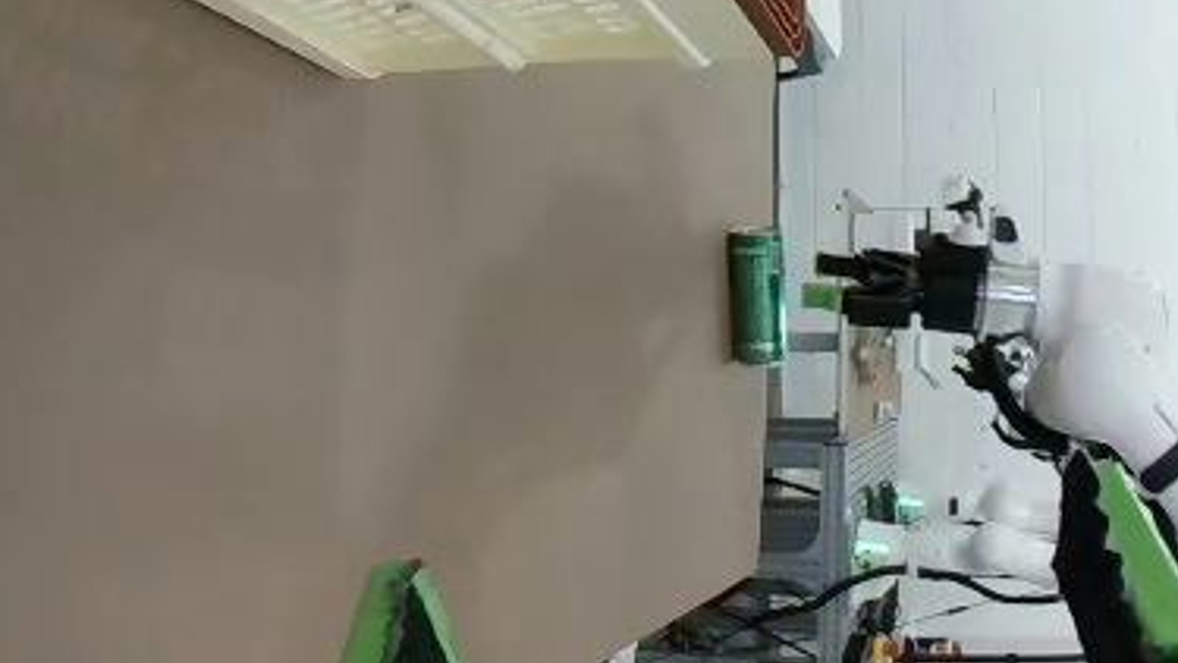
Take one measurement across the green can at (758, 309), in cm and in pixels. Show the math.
Actual size ≈ 13.6 cm
Edge pixels: (755, 230), (761, 365)
Size in pixels = sqrt((761 - 755)^2 + (365 - 230)^2) = 135 px
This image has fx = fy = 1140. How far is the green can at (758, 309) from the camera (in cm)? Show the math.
Distance = focal length * actual size / size in pixels = 1140 * 13.6 / 135 = 114.8 cm
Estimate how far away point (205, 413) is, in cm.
39.8
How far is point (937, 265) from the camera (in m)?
1.04
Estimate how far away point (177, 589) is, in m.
0.38
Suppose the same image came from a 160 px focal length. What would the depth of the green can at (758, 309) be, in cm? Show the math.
Distance = focal length * actual size / size in pixels = 160 * 13.6 / 135 = 16.1 cm
